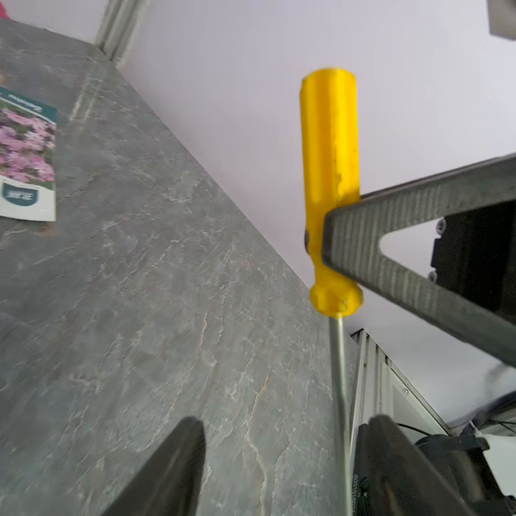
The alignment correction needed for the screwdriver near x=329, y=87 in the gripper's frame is 1.3 cm right and 9.1 cm up.
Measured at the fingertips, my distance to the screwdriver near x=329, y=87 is 9.7 cm.
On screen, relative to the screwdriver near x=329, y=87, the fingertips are lower.
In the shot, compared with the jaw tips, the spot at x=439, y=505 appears lower.
